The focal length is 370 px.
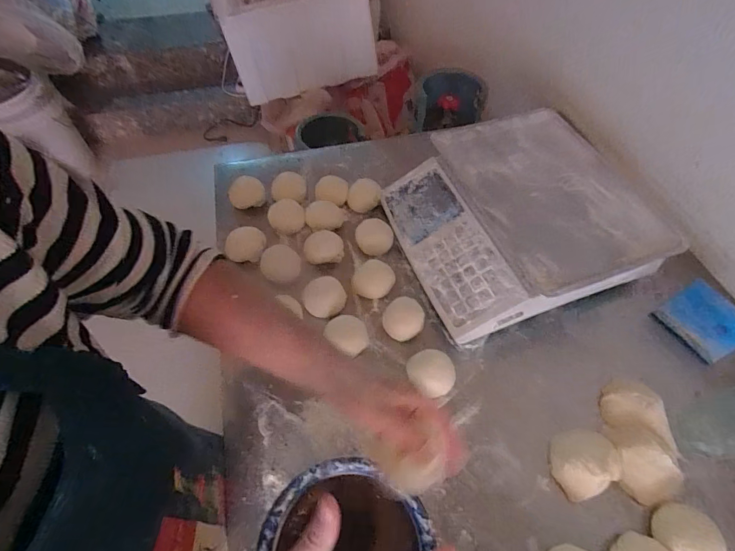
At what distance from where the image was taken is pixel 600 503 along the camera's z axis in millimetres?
440

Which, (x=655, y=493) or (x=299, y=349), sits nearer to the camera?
(x=299, y=349)

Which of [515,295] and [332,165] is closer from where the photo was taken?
[515,295]

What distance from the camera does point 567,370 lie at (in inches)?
21.03

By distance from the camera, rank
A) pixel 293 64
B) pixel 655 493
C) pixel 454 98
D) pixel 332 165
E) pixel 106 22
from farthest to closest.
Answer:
pixel 106 22, pixel 293 64, pixel 454 98, pixel 332 165, pixel 655 493

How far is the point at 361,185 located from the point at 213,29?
1.95m

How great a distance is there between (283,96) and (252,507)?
1241 mm

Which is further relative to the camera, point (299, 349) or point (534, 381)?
point (534, 381)

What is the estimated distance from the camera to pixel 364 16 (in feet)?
3.98

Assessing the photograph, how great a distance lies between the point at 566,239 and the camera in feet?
1.74

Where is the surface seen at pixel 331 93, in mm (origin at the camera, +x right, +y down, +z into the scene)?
(-127, -654, 1333)

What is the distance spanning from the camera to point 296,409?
1.612 feet

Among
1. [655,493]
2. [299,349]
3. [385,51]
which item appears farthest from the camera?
[385,51]

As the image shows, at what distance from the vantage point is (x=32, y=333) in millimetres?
213

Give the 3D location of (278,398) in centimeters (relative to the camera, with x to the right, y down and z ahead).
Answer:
(-11.9, 16.4, 49.7)

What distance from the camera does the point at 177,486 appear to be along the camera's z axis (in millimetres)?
307

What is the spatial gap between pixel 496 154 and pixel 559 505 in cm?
50.7

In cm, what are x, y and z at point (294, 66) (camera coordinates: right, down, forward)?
(-25.3, -72.3, 128.4)

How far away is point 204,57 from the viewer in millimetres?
1956

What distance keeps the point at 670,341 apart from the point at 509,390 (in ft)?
0.88

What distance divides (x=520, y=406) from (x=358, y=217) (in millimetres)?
396

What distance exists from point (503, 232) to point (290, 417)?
395 millimetres

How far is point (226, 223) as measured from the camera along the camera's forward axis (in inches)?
25.90
